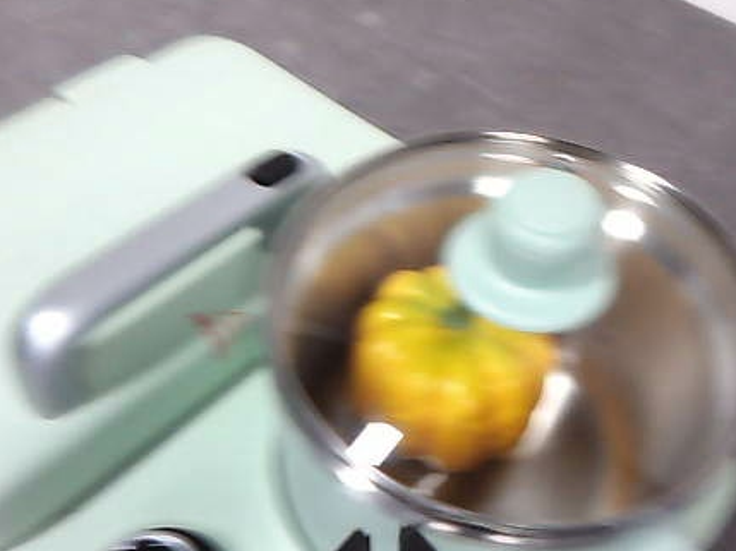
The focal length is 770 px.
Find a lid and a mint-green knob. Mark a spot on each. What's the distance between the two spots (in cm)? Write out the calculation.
Lid: at (565, 290), depth ≈ 21.6 cm
Mint-green knob: at (527, 260), depth ≈ 20.7 cm
Gap in the image plane ≈ 1.4 cm
Depth gap = 21.6 - 20.7 = 0.9 cm
Distance = sqrt(gap in the image plane^2 + depth gap^2) = sqrt(1.4^2 + 0.9^2) = 1.7 cm
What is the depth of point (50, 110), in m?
0.378
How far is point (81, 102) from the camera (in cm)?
38.2
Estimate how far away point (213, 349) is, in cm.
30.0
